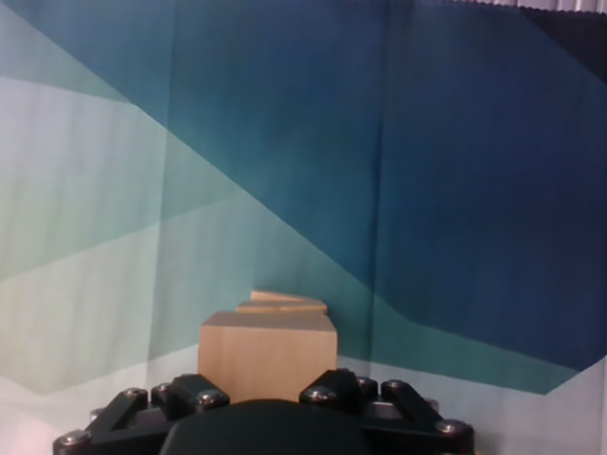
**Estimate the camera's range to the spot at pixel (324, 89). I need it in centimetres. Number only.**
55.6

**Please report the distance between the lens and the spot at pixel (473, 269). I need it in centimetres. Number only.**
55.1

**What's the z-distance of the spot at pixel (27, 190) from the camera? I need it in centimetres. Number only.**
53.5

**What distance is the spot at pixel (115, 73) from the camera at? I need it in centimetres. Number only.**
54.7

**How far away from the viewer does the spot at pixel (271, 100) sit? I need it in centimetres. Number only.**
55.3

**Under 100 cm from the camera, the spot at pixel (364, 113)? (Y/N)**
Y

